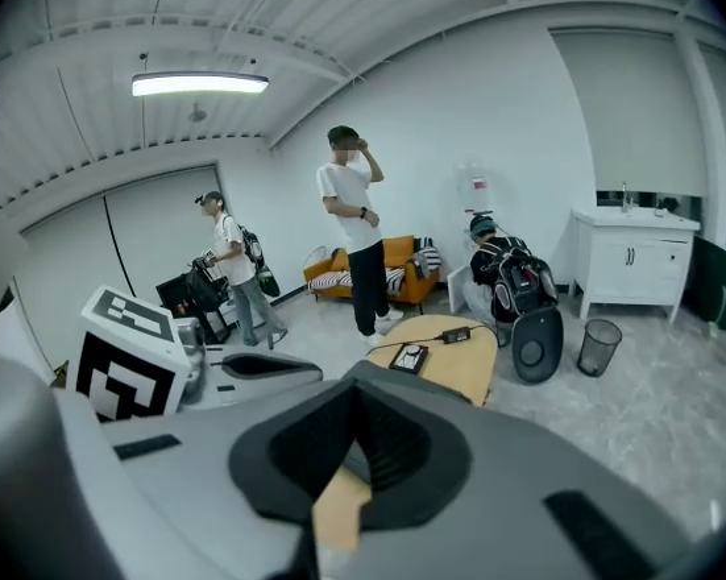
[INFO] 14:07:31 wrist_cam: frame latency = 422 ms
Q: How much farther from the viewer is the point at <297, 110> than the point at <363, 237>? Roughly is fine.
A: Depth difference is 0.7 metres.
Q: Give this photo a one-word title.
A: Workroom
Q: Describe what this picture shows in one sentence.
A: A wide-angle view over a grey gripper shows three people in a white-walled room with an orange sofa, a wooden table and a white sink cabinet.
Q: How far is the table located at <456, 359> to the point at <538, 219>? Roughly is fine.
A: About 1.6 metres apart.
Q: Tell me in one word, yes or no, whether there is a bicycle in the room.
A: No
Q: What distance is the table located at <456, 359> from the camera at? Roughly is fine.
A: Depth: 0.7 metres.
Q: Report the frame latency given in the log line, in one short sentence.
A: The frame latency is 422 ms.
